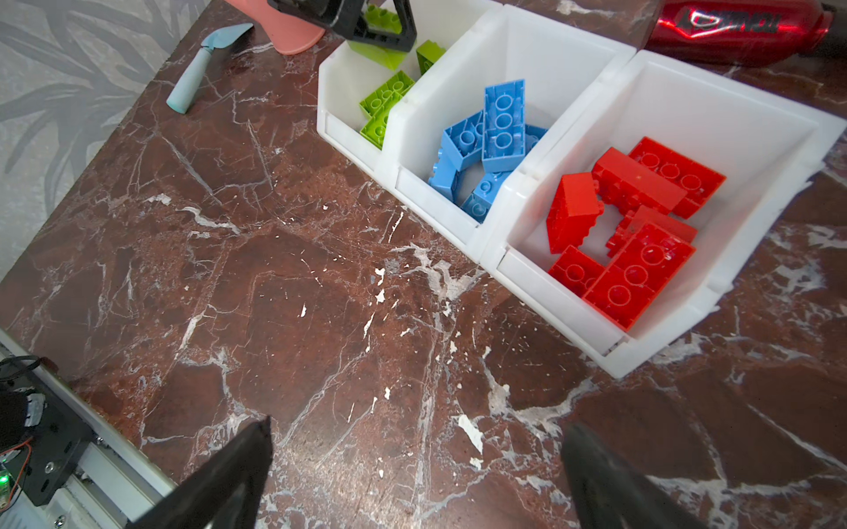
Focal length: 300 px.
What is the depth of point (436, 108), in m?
0.27
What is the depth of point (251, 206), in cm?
37.3
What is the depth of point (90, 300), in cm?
39.0
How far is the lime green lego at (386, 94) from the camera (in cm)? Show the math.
Physical size ≈ 6.5 cm
Endpoints: (364, 112), (408, 77)
Size in pixels = sqrt((408 - 364)^2 + (112 - 77)^2) = 56 px
Depth = focal length * physical size / size in pixels = 300 * 6.5 / 56 = 34.8 cm
